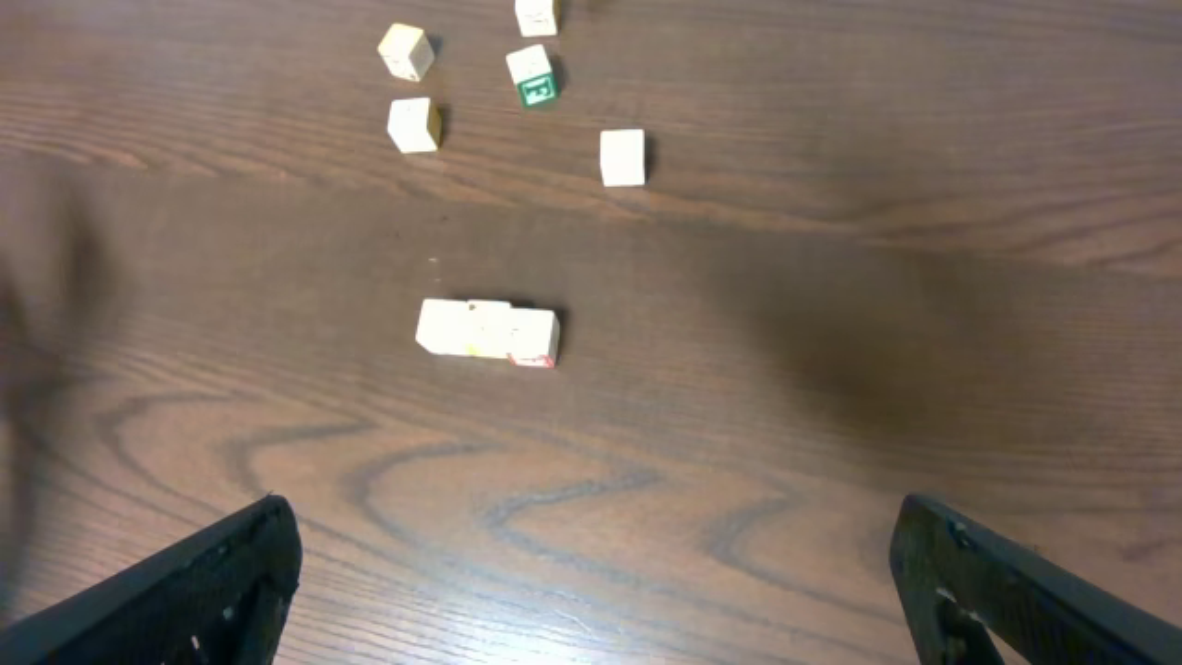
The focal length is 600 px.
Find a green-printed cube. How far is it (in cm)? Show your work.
Pixel: (530, 72)
Edges: (524, 51), (541, 101)
Size in the image = √((541 − 524)² + (101 − 51)²) = 53 px
Physical size ≈ 3.9 cm
Depth = focal length × physical size ÷ size in the image = 600 × 3.9 ÷ 53 = 44.2 cm
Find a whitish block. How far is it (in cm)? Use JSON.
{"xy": [409, 54], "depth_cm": 48.4}
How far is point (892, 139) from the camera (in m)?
0.433
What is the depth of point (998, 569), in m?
0.071
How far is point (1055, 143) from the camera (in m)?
0.416
